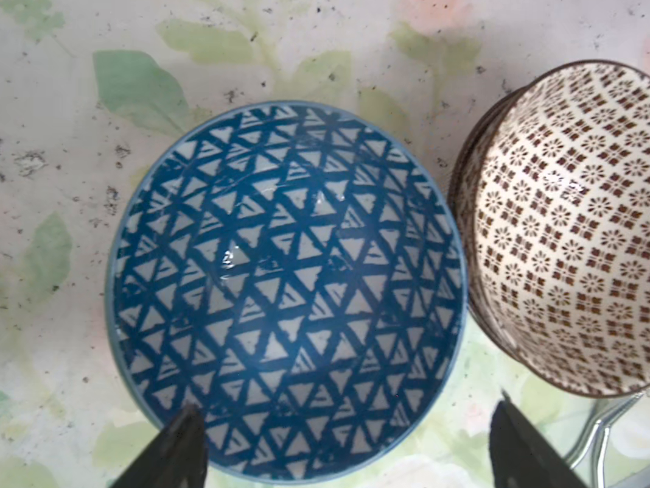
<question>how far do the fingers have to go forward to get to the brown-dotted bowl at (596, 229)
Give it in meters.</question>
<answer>Still 0.111 m.</answer>
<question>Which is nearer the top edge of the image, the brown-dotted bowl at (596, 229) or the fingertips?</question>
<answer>The brown-dotted bowl at (596, 229) is closer to the top edge than the fingertips.</answer>
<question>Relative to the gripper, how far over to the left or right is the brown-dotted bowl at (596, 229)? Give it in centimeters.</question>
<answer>Looks like 12.4 cm to the right.</answer>
